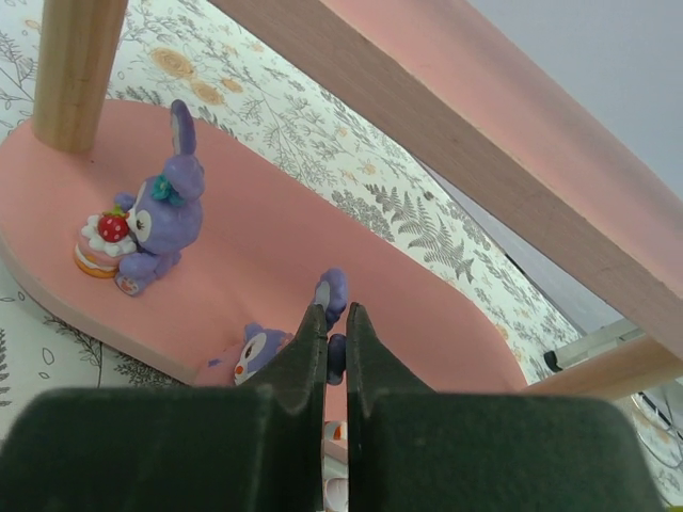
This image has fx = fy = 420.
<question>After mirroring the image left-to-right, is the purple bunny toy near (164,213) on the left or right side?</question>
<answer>right</answer>
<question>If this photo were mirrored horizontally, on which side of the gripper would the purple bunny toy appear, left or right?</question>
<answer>right</answer>
